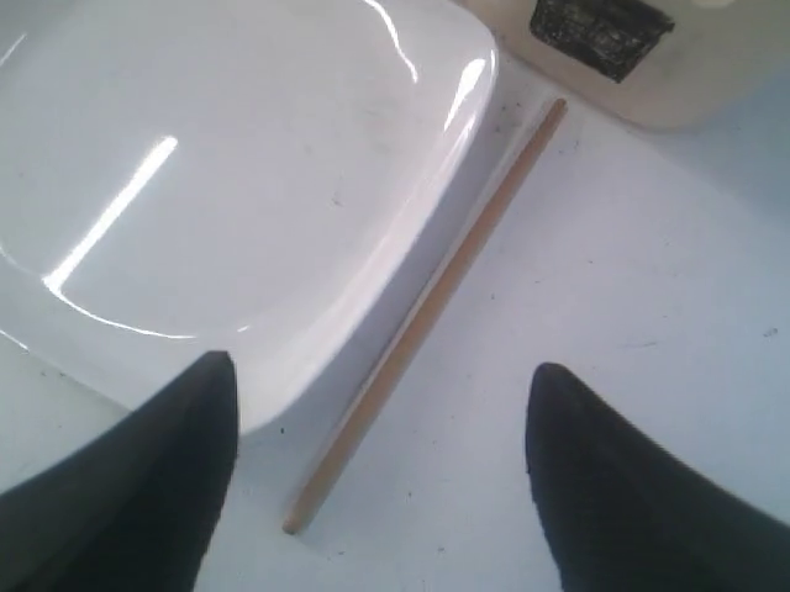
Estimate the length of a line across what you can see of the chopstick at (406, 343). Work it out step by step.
Physical size ~ 23.6 cm
Edges: (288, 532), (559, 100)
Size in the image = sqrt((559 - 288)**2 + (532 - 100)**2) = 510 px
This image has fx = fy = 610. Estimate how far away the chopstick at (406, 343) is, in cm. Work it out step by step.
Depth = focal length * physical size / size in the image = 610 * 23.6 / 510 = 28.2 cm
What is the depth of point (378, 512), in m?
0.24
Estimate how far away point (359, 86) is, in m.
0.31
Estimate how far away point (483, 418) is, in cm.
25.3
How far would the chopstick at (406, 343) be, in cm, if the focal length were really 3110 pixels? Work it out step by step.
Depth = focal length * physical size / size in the image = 3110 * 23.6 / 510 = 143.9 cm
